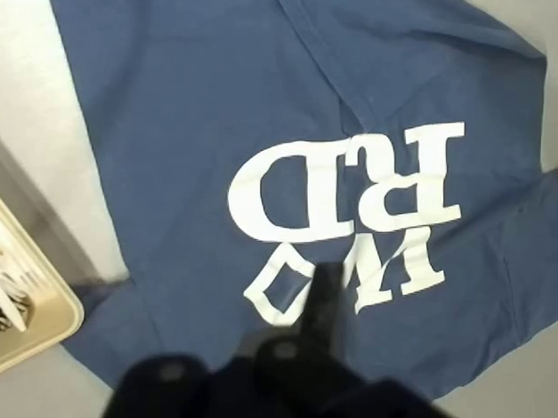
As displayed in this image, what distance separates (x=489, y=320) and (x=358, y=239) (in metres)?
0.194

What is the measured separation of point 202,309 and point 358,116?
257 millimetres

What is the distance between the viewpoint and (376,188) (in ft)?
2.144

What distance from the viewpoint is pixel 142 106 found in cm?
61.3

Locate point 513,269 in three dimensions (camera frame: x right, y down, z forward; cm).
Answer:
(26.4, 6.9, 70.9)

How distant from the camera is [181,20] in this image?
0.585 m

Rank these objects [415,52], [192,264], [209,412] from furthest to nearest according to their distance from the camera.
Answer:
1. [192,264]
2. [415,52]
3. [209,412]

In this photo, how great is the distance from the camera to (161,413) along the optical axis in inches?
4.05

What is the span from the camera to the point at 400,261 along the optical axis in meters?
0.693

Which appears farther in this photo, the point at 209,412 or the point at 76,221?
the point at 76,221

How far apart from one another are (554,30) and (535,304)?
31.5 centimetres

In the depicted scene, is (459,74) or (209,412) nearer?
(209,412)

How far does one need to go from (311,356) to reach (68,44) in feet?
1.754

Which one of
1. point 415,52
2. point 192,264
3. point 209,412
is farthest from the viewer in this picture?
point 192,264

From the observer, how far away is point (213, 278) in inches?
26.94

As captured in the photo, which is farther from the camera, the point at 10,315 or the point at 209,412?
the point at 10,315

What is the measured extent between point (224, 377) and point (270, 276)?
0.570 metres

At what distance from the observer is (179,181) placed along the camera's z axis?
0.640 m

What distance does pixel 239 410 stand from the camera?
115mm

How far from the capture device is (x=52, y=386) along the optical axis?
0.717 meters

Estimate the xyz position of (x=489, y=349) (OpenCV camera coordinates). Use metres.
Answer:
(0.247, 0.167, 0.741)

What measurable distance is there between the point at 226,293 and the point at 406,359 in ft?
0.730

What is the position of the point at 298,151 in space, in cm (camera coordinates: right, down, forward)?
(2.0, -5.5, 63.3)
